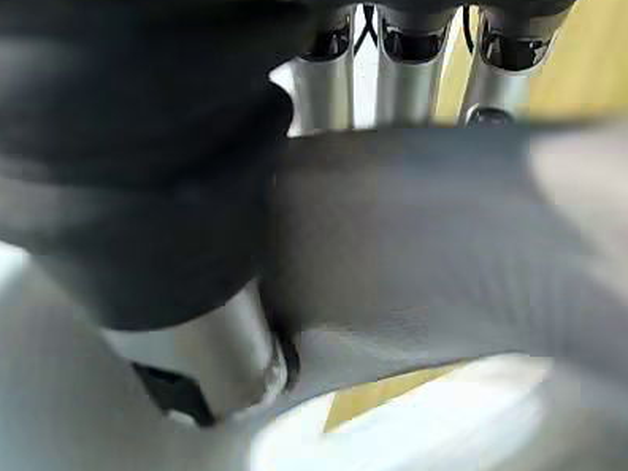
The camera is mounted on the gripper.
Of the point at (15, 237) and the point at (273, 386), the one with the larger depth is the point at (273, 386).
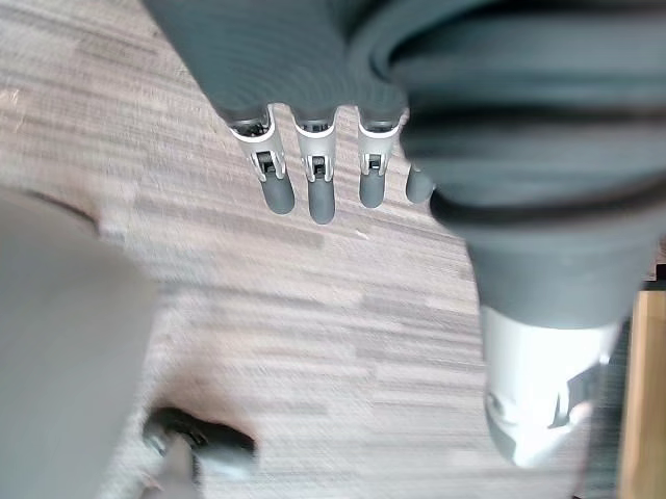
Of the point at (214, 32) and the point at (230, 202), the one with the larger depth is the point at (230, 202).
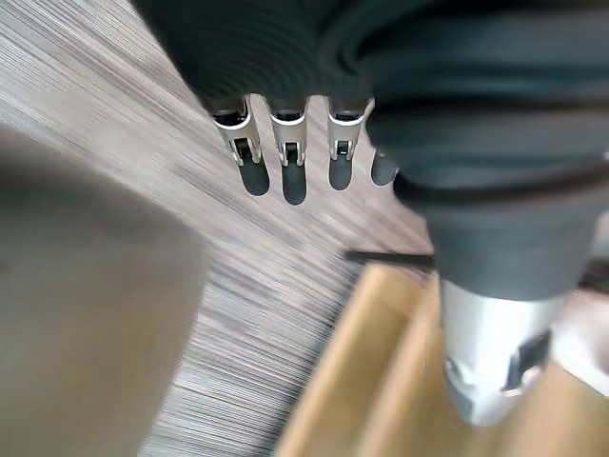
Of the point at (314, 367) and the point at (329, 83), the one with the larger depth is the point at (314, 367).
